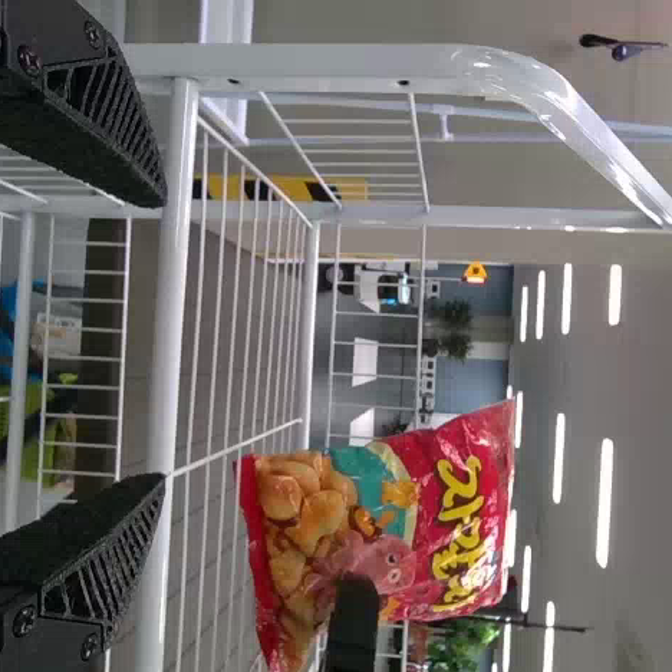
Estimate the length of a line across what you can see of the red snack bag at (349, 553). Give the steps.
True span: about 19.6 cm
Endpoints: (252, 574), (505, 520)
Apparent span = sqrt((505 - 252)^2 + (574 - 520)^2) = 259 px
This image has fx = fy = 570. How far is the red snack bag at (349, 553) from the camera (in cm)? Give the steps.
Depth = focal length * true span / apparent span = 570 * 19.6 / 259 = 43.1 cm
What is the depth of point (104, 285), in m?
0.521
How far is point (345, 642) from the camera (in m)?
0.320
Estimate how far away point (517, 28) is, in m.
1.489
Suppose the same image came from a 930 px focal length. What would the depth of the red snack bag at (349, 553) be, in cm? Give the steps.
Depth = focal length * true span / apparent span = 930 * 19.6 / 259 = 70.4 cm
